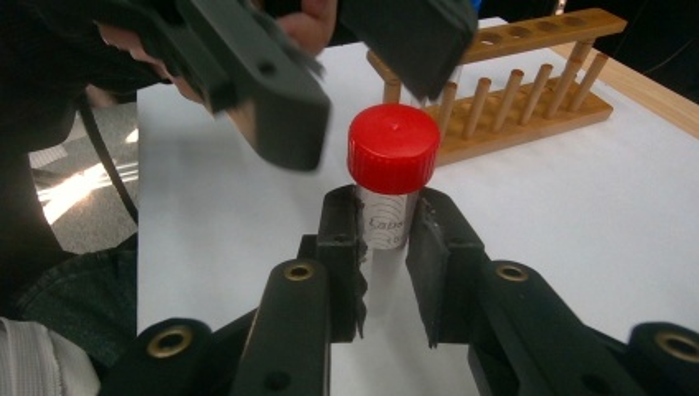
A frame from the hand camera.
- Find the depth of the spot at (x=581, y=157).
- 12.8 inches
- what is distance of the spot at (x=185, y=251) to the camera
- 10.3 inches
- Which of the two, the spot at (x=228, y=264) or the spot at (x=439, y=174), is further from the camera?
- the spot at (x=439, y=174)
- Which is nearer in depth, the spot at (x=155, y=212) or the spot at (x=582, y=134)?
- the spot at (x=155, y=212)
- Along the viewing direction, how far away is the spot at (x=582, y=98)?
- 13.1 inches
- how far is the spot at (x=582, y=134) from the spot at (x=439, y=174) in real life
- 6.2 inches
- How far is it from the spot at (x=185, y=251) over to the spot at (x=582, y=98)?
- 14.6 inches
